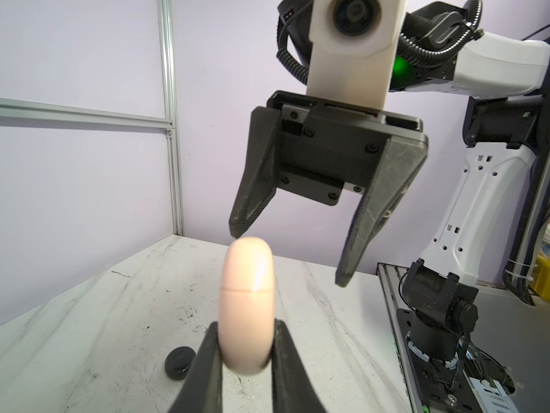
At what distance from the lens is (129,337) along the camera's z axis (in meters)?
0.404

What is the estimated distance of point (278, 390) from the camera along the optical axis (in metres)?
0.069

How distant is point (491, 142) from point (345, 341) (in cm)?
37.7

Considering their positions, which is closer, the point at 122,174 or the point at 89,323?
the point at 89,323

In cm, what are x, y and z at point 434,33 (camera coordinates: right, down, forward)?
(13.2, -13.6, 20.9)

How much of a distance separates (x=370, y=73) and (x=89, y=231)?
710mm

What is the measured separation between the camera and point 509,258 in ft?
2.121

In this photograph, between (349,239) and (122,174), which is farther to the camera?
(122,174)

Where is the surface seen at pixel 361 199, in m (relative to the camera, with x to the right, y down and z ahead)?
(0.047, -0.004, 0.135)

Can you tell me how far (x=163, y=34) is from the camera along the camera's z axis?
72.9 centimetres

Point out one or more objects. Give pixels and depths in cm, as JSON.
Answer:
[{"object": "black case", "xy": [179, 360], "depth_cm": 35.1}]

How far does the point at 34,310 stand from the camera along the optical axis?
0.436 metres

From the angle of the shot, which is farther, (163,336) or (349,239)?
(163,336)

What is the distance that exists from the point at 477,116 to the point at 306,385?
1.515ft

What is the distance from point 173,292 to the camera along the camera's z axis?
53.4 centimetres

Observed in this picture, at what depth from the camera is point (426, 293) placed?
1.292 ft

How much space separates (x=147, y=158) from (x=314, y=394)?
827 millimetres

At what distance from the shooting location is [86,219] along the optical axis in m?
0.557
